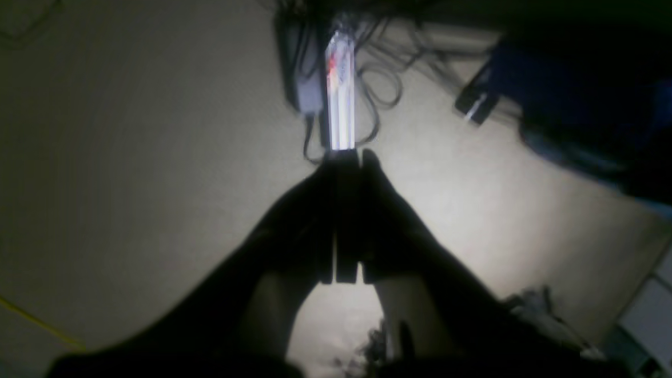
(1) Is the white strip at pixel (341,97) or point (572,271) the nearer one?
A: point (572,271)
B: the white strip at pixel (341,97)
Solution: B
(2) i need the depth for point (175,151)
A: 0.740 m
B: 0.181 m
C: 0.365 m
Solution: A
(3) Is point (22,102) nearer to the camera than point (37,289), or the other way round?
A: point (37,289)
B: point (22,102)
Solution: B
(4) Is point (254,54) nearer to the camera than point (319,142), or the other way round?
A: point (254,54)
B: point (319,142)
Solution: A
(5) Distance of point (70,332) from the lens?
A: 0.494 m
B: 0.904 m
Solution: B
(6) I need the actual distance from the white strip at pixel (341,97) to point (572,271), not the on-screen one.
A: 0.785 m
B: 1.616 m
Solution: B
